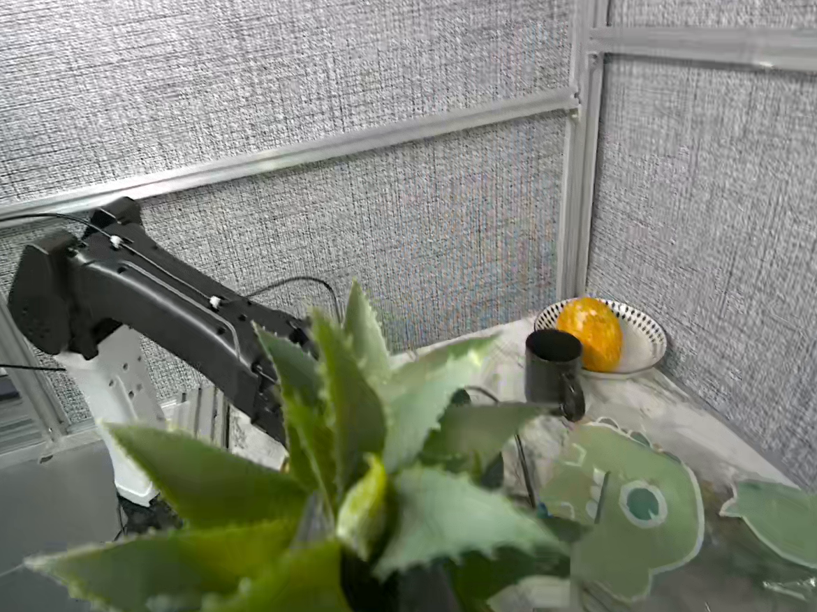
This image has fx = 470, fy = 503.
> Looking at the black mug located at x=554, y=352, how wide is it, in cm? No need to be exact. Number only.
7
